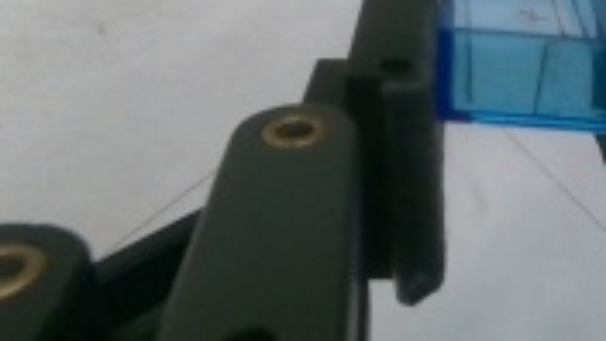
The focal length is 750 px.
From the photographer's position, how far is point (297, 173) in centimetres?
7.5

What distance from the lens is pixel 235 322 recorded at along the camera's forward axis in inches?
2.32

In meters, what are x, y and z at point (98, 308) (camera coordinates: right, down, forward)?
(-0.017, 0.012, 0.071)

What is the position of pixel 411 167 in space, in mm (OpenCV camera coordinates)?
(13, 0, 86)

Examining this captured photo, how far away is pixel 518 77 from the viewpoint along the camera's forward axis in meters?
0.087

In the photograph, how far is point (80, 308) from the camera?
0.068 meters

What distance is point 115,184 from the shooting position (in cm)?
18.9

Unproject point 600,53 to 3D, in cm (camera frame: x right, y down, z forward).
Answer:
(3.6, -1.4, 8.5)

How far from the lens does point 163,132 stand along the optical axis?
0.194 meters

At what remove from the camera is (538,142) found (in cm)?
19.1

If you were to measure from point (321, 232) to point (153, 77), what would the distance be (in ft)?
0.462

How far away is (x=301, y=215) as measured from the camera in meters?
0.069

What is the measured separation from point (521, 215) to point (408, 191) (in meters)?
0.105

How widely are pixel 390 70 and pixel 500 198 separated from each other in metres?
0.108

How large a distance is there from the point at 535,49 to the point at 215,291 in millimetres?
47

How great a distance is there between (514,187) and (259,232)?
13.2 cm

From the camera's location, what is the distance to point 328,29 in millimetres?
203
